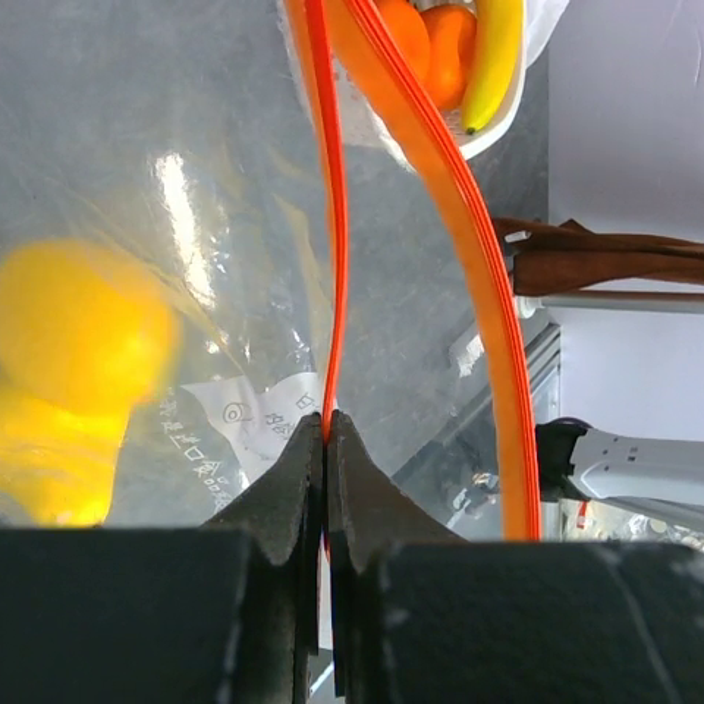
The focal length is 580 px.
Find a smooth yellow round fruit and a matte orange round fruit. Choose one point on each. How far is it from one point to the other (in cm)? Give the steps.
Smooth yellow round fruit: at (38, 458), depth ≈ 24.6 cm
Matte orange round fruit: at (449, 22), depth ≈ 44.5 cm
Offset across the image ≈ 37.4 cm
Depth offset = 44.5 − 24.6 = 19.9 cm
Total distance = √(offset across the image² + depth offset²) = √(37.4² + 19.9²) = 42.4 cm
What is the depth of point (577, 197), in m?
0.79
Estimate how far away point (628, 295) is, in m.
0.66
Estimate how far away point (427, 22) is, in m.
0.45
